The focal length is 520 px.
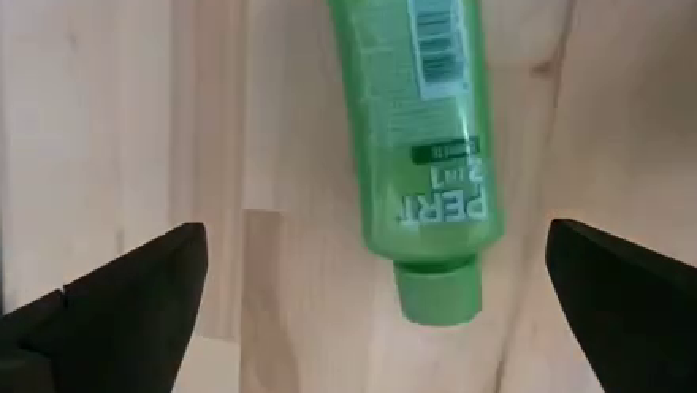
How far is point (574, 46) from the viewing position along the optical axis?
0.13 meters

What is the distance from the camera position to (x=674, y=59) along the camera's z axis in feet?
0.42

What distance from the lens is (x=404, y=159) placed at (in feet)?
0.40

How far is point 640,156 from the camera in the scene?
0.14 m

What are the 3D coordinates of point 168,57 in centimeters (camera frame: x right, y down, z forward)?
(-5.6, -4.3, 15.8)

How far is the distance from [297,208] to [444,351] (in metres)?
0.06

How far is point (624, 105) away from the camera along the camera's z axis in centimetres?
13.5

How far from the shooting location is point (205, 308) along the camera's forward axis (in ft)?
0.58

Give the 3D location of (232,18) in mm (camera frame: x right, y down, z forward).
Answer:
(-35, -53, 151)

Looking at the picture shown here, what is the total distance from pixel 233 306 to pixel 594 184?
117 millimetres

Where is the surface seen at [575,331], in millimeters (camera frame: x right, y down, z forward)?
(43, 26, 100)

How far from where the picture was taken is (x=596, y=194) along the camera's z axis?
0.464 feet

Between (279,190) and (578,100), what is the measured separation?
0.293 feet

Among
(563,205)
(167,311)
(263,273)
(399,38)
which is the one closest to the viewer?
(167,311)

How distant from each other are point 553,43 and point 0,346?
13.3 centimetres

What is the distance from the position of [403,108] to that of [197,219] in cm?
8.4

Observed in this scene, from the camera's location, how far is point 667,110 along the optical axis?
0.13 meters

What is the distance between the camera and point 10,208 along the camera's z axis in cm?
18.5

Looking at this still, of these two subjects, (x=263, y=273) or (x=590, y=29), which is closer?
(x=590, y=29)

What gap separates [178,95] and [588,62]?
0.393 ft

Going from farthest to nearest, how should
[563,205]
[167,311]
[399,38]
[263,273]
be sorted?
[263,273], [563,205], [399,38], [167,311]

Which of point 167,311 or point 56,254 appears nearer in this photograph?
point 167,311
